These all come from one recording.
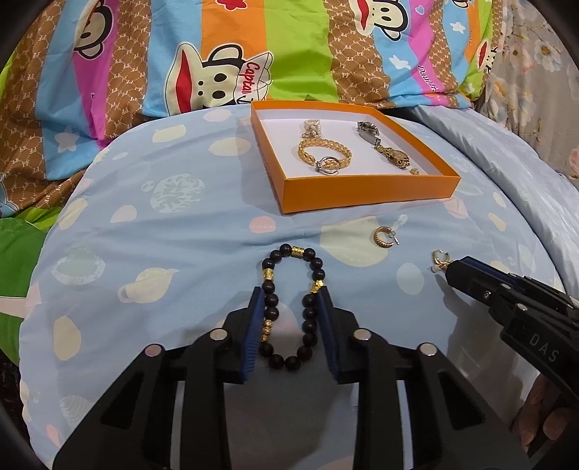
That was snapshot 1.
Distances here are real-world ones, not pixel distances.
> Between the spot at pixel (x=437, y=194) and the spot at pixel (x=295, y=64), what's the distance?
They're about 37.6 centimeters apart.
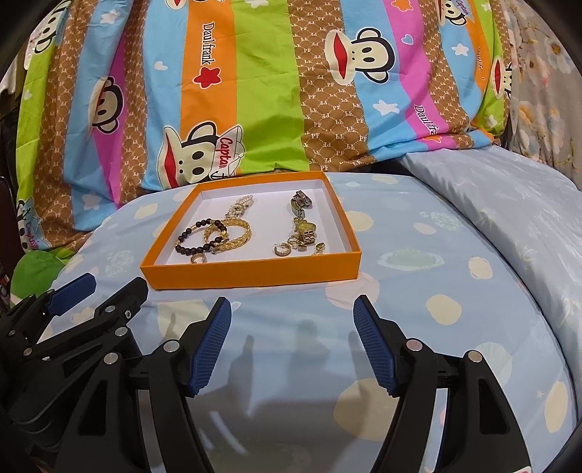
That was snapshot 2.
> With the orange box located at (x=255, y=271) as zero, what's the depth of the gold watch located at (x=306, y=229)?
Depth difference is 5.2 centimeters.
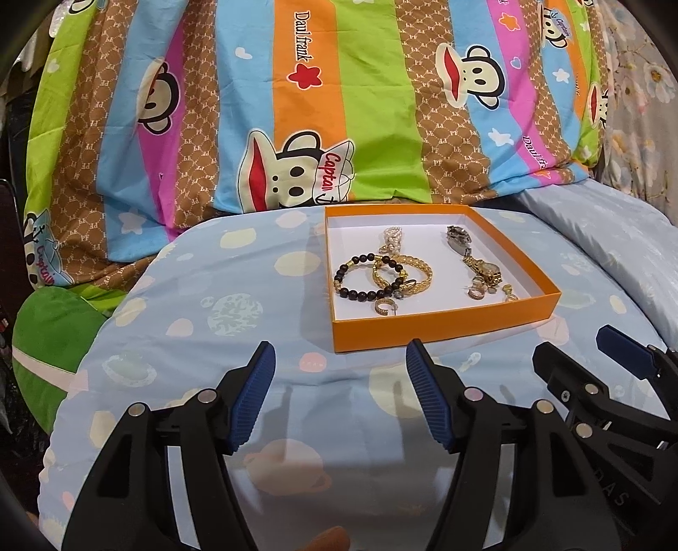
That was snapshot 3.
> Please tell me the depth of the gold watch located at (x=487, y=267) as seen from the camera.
Estimated at 23.8 centimeters.
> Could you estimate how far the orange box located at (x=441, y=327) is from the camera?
Its depth is about 17.3 centimeters.
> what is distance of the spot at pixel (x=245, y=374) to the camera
It's roughly 8.4 centimeters from the lens.
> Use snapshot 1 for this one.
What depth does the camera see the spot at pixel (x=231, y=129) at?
Estimated at 26.3 centimeters.
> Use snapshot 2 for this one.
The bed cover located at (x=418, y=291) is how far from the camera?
Its depth is about 17.5 centimeters.
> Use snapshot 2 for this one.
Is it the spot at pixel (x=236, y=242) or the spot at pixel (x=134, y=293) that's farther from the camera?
That would be the spot at pixel (x=236, y=242).
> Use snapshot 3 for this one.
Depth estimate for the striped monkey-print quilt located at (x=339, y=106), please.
It's roughly 41.3 centimeters from the lens.
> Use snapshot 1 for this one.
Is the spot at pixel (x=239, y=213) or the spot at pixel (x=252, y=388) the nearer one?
The spot at pixel (x=252, y=388) is closer.
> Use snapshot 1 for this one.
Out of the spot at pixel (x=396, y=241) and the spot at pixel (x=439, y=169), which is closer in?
Pretty sure it's the spot at pixel (x=396, y=241).
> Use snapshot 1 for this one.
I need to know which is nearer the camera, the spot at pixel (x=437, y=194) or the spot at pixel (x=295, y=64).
That's the spot at pixel (x=437, y=194).
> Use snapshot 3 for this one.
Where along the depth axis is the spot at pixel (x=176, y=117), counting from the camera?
That's 41.9 centimeters.
